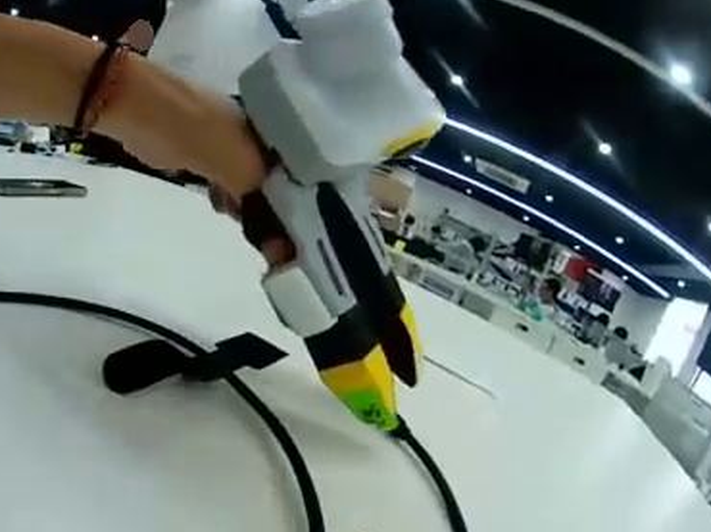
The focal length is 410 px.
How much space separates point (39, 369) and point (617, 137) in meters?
4.301

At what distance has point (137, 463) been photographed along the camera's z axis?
0.113m

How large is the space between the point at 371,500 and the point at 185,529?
0.269ft

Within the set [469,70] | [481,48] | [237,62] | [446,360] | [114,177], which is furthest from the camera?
[469,70]

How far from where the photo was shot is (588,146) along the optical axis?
3.704 meters

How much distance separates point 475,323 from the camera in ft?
2.650

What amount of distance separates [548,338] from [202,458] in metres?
2.262

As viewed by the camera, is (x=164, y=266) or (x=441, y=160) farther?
(x=441, y=160)

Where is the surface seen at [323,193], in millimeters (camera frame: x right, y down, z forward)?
(-14, -33, 180)

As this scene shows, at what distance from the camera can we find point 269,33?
8.463 feet

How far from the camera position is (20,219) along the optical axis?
308mm

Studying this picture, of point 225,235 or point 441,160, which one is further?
point 441,160

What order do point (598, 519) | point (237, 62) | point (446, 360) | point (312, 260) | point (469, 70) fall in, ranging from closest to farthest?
1. point (312, 260)
2. point (598, 519)
3. point (446, 360)
4. point (237, 62)
5. point (469, 70)

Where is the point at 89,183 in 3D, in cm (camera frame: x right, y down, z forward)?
(-51.1, -19.1, 66.6)

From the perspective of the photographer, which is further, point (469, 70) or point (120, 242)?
point (469, 70)

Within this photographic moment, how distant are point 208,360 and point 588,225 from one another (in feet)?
20.661

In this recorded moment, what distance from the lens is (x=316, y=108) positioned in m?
0.145

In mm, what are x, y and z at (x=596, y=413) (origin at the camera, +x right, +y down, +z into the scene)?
(384, 206, 520)

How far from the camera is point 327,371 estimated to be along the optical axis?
6.62 inches

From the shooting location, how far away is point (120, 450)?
0.115 metres

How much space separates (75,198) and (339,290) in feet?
1.713

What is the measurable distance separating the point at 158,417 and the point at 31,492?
0.224 ft

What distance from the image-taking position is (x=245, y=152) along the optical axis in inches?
6.20
